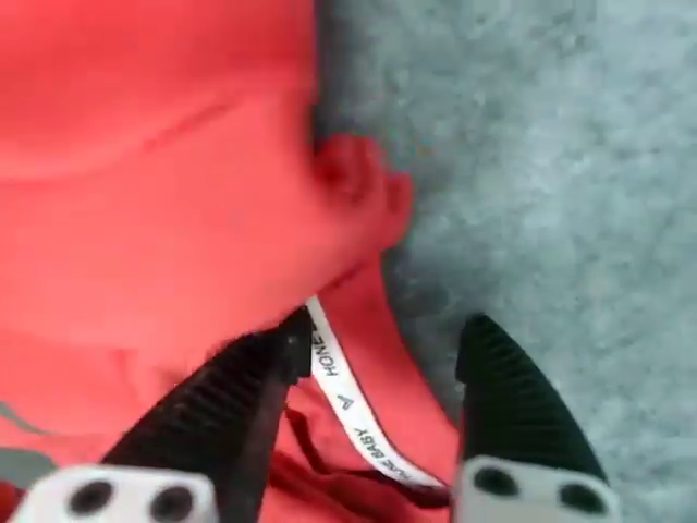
Q: closest to cam between the spot at column 157, row 109 and the spot at column 538, row 286?
A: spot at column 157, row 109
Q: Say which is nearer to the lens: the spot at column 553, row 187 or the collar located at column 343, row 398.
A: spot at column 553, row 187
Q: quick check: the spot at column 261, row 411 or the spot at column 403, row 498 closer to cam?
A: spot at column 261, row 411
Q: Work out how far the spot at column 284, row 434 is from the camera's viewpoint. [inches] Digits only.
A: 5
Q: Compute the depth of the spot at column 228, row 354 in camera coordinates. [inches] Digits only.
A: 4
Q: Give an estimate of the distance between the spot at column 261, row 411 and the spot at column 403, row 498. [inches] Digits only.
A: 3
